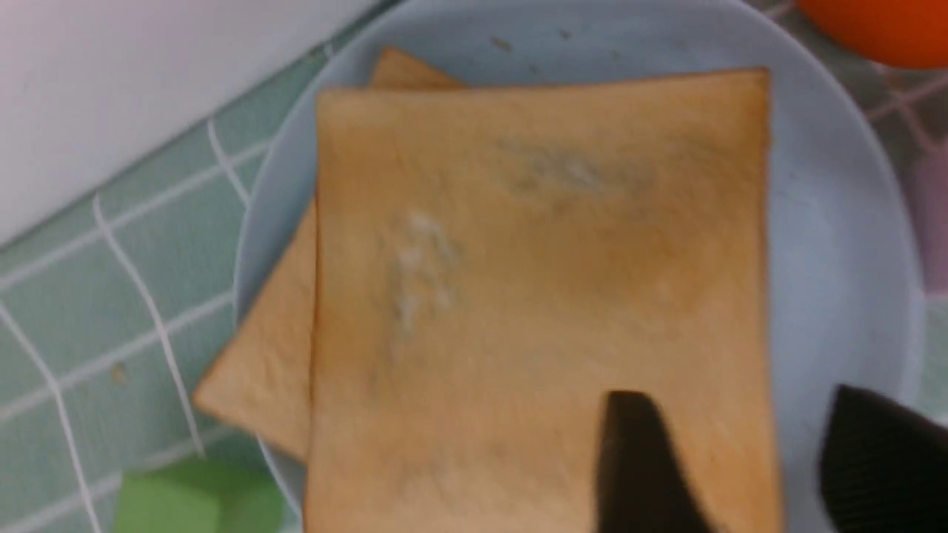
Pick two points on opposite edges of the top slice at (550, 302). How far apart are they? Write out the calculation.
Real span ~ 11.3 cm
Opposite edges: (318, 302), (764, 302)
Apparent span = 764 - 318 = 446 px
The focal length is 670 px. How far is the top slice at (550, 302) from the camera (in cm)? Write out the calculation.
Depth = focal length * real span / apparent span = 670 * 11.3 / 446 = 17.0 cm
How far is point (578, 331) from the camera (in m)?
0.169
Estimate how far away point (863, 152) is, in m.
0.177
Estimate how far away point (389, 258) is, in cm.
17.8
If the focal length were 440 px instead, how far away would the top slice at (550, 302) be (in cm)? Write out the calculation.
Depth = focal length * real span / apparent span = 440 * 11.3 / 446 = 11.1 cm
